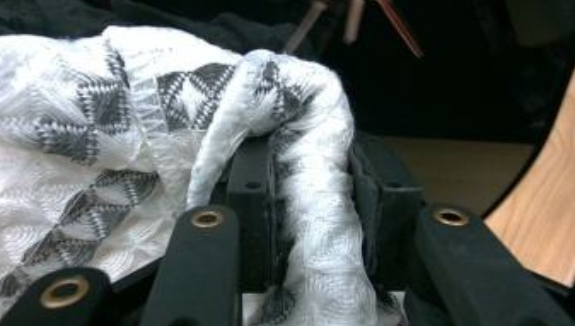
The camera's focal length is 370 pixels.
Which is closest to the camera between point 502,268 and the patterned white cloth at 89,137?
Point 502,268
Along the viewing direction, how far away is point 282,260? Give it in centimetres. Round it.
9cm
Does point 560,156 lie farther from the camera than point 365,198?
Yes
